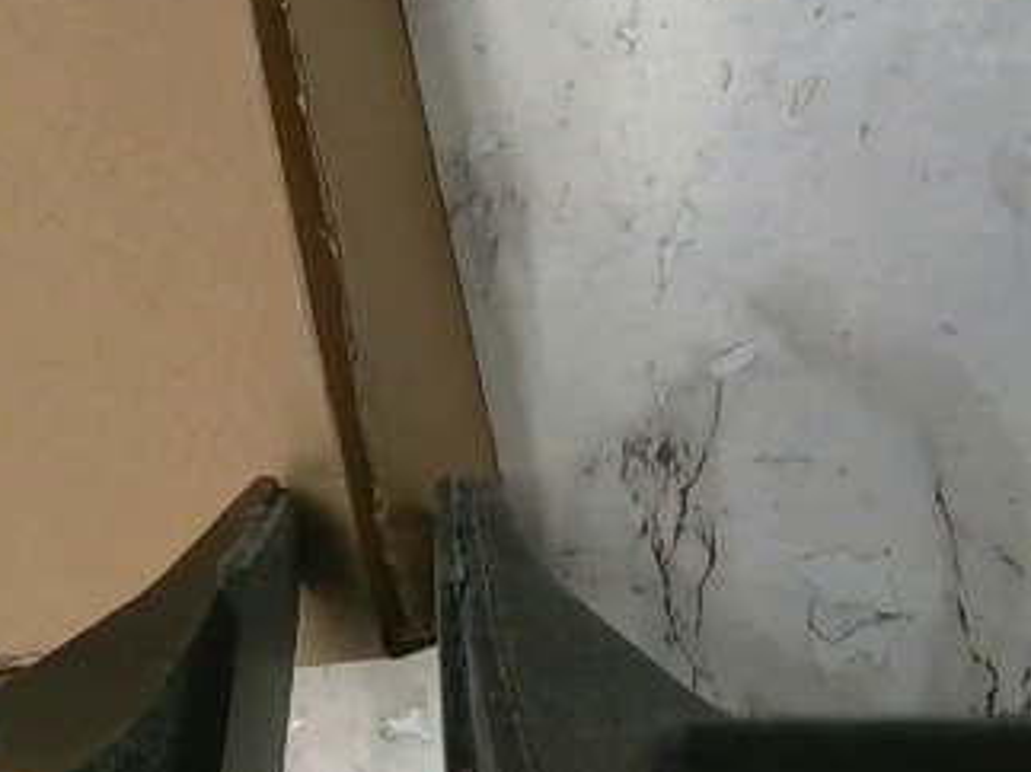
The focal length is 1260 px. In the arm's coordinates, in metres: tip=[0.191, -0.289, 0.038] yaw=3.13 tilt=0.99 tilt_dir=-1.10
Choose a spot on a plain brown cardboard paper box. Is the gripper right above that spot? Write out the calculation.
Plain brown cardboard paper box: at (78, 205)
Going straight down, the gripper lands at: (372, 506)
Offset right in the image ≈ -0.042 m
Offset up in the image ≈ 0.038 m
Image right, in the arm's axes = (cos(yaw), sin(yaw)) = (cos(3.13), sin(3.13)) = (-1.000, 0.012)
Image up, in the arm's axes = (-sin(yaw), cos(yaw)) = (-0.012, -1.000)
Move = offset right × image right + offset up × image up = -0.042 × (-1.000, 0.012) + 0.038 × (-0.012, -1.000) = (0.042, -0.039) m
Target = tip + move = (0.191, -0.289) + (0.042, -0.039) = (0.233, -0.328) m
Distance to move = √(0.042² + (-0.039)²) = 0.057 m
Lined up (within 0.02 m)? 0.057 ≥ 0.02, so no
